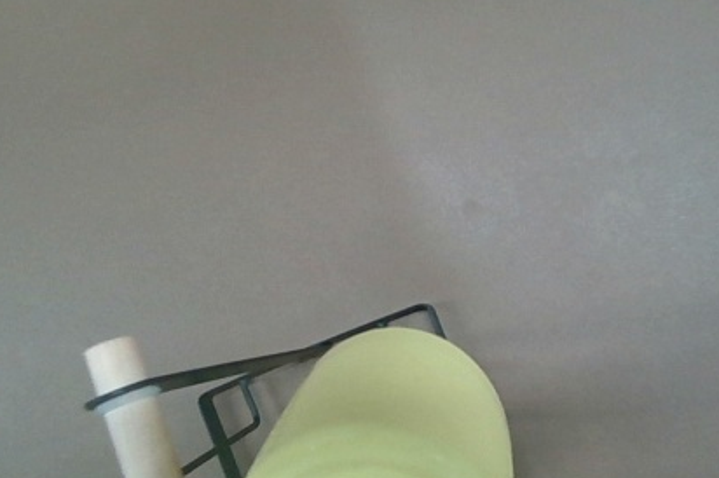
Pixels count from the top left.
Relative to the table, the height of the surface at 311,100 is 0.0cm.
